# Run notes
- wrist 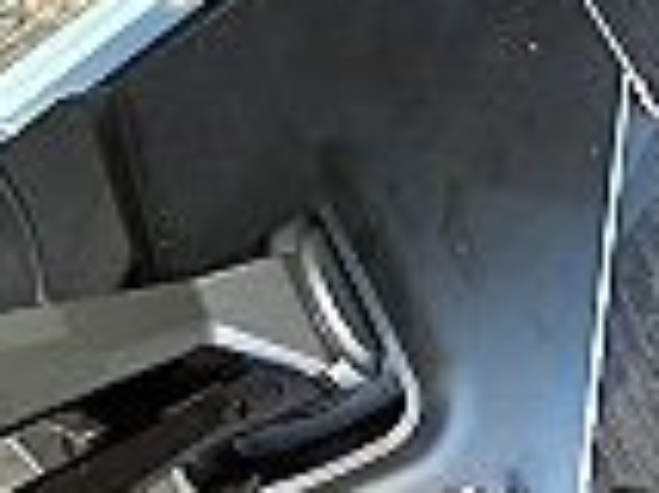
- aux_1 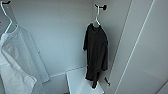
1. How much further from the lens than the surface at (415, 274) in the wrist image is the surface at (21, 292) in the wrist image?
0.142 meters
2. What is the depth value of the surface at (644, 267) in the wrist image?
0.632 meters
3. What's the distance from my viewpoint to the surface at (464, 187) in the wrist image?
0.398 meters
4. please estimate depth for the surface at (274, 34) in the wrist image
0.469 meters
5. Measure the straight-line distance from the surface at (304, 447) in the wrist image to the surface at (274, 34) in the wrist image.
0.358 meters
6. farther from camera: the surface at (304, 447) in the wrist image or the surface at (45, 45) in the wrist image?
The surface at (45, 45) in the wrist image
